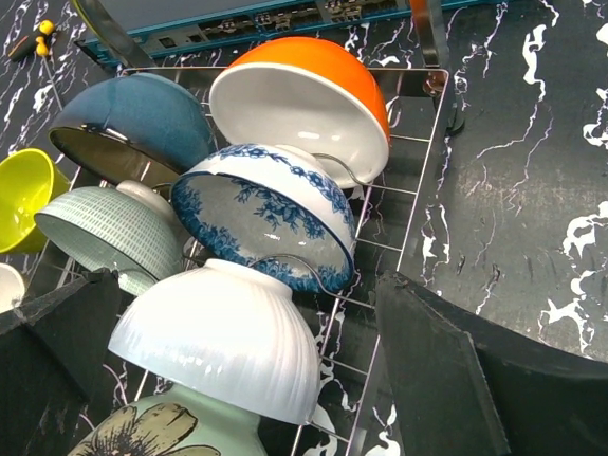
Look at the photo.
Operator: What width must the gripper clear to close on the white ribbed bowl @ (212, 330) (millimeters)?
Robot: 99 mm.
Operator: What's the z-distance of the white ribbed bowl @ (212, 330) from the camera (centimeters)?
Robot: 21.7 cm.
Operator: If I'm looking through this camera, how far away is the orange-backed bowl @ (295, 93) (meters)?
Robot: 0.264 m.
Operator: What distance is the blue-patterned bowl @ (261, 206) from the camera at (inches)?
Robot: 12.6 in.
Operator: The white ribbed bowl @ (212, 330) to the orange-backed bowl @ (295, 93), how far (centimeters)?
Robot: 14.1 cm.
